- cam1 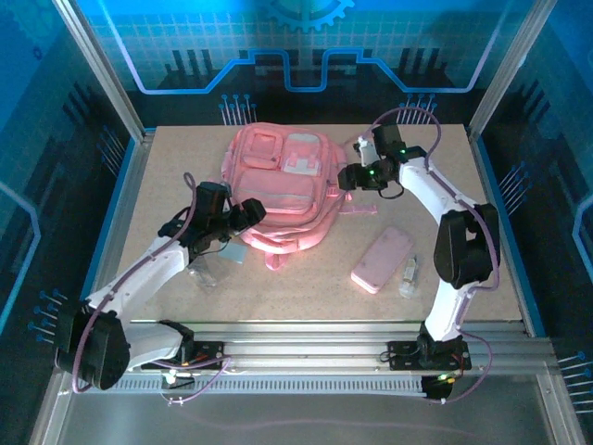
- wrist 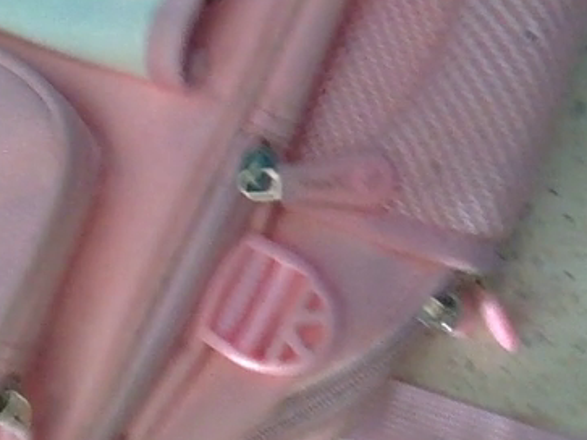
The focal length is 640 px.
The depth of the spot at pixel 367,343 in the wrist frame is 7 in.
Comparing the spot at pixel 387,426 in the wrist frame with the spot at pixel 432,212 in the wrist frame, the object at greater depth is the spot at pixel 387,426 in the wrist frame.
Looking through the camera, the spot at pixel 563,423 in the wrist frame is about 7 in away.
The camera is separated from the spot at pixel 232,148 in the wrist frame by 7 in.
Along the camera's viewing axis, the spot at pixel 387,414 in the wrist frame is 8 in out.
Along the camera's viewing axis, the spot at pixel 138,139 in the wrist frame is 7 in out.
